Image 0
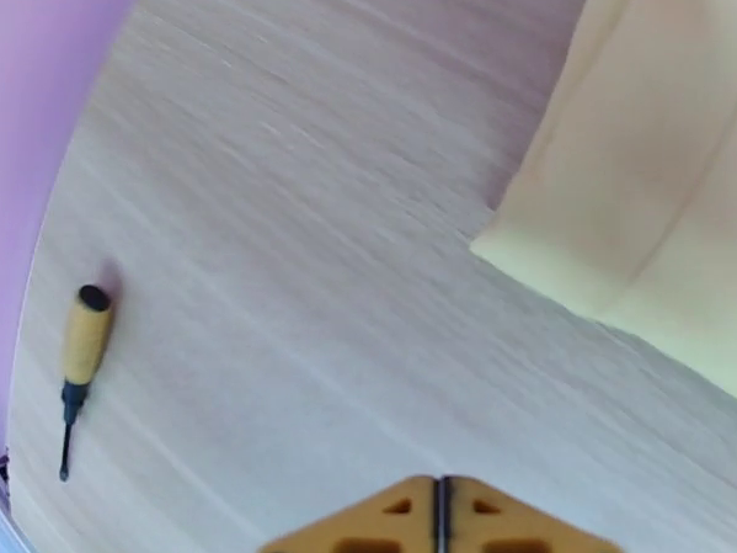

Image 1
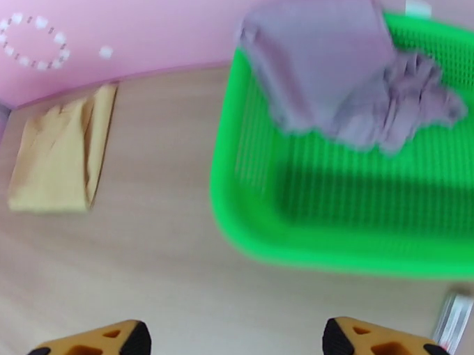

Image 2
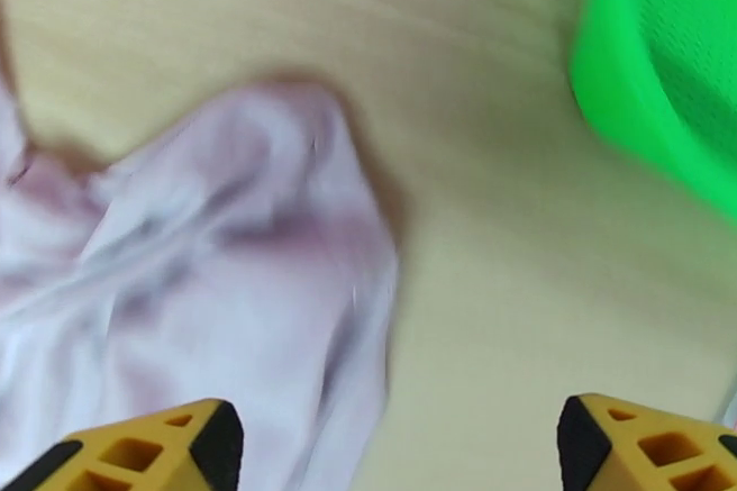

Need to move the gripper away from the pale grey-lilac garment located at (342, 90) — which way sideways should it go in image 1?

left

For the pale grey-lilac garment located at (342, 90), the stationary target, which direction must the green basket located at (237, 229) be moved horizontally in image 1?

right

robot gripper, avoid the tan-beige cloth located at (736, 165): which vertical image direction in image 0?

down

